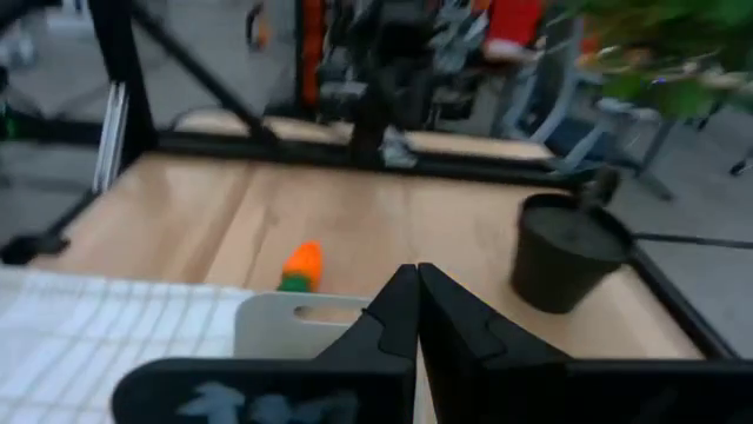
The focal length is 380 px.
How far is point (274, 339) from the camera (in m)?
0.31
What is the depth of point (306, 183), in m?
0.59
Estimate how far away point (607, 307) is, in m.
0.44
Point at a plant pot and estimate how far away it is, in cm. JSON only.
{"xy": [566, 258], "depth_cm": 36.6}
